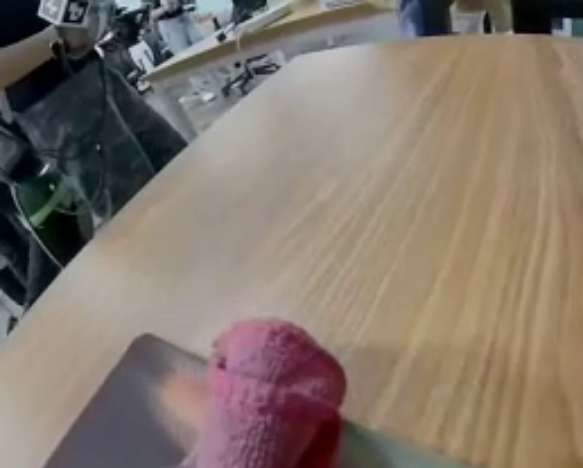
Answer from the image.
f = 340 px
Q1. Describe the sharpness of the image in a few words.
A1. Somewhat blurry and soft

Q2. Is point (394, 390) less than 7 inches away from where the picture was taken? Write 1 for yes and 0 for no.
A2. 1

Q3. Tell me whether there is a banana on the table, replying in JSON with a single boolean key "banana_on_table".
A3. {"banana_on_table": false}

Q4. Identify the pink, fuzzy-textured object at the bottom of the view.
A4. It looks like a bunched or rolled pink cloth, possibly a towel.

Q5. What's the distance between the cloth at pixel (260, 460) and point (283, 172) in inches? Number only.
A5. 8.6

Q6. Between point (412, 107) and point (532, 234), which is nearer the lens?
A6. point (532, 234)

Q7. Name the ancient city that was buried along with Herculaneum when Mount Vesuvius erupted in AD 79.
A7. Pompeii

Q8. Which is closer: the cloth at pixel (260, 460), point (398, 93)?
A8. cloth at pixel (260, 460)

